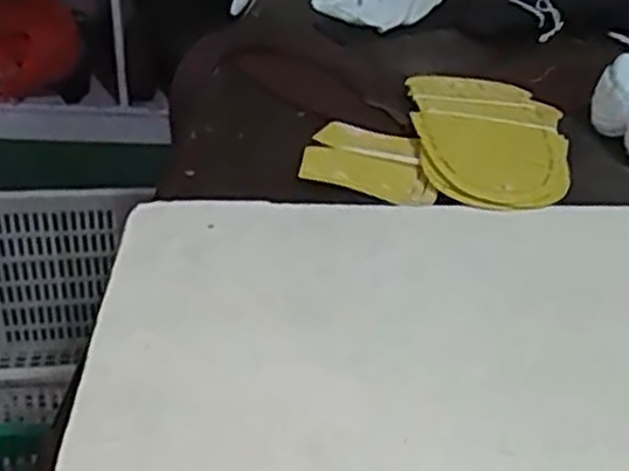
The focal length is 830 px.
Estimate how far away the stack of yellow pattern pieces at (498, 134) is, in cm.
55.0
